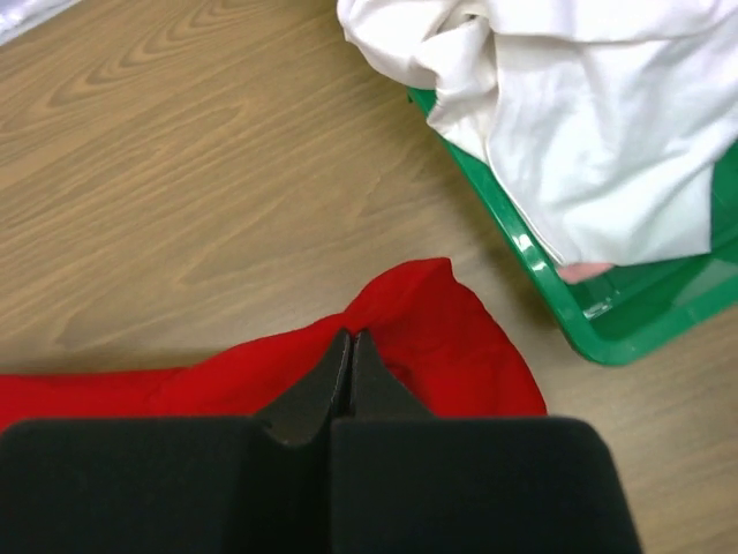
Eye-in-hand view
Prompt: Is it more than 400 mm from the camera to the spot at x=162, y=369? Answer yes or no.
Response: no

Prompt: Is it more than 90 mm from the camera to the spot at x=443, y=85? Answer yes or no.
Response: yes

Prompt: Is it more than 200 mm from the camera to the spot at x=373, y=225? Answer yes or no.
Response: yes

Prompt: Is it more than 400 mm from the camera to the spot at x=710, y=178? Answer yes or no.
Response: no

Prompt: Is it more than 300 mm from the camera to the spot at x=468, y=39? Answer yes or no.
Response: no

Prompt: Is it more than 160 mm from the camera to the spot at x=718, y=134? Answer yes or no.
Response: yes

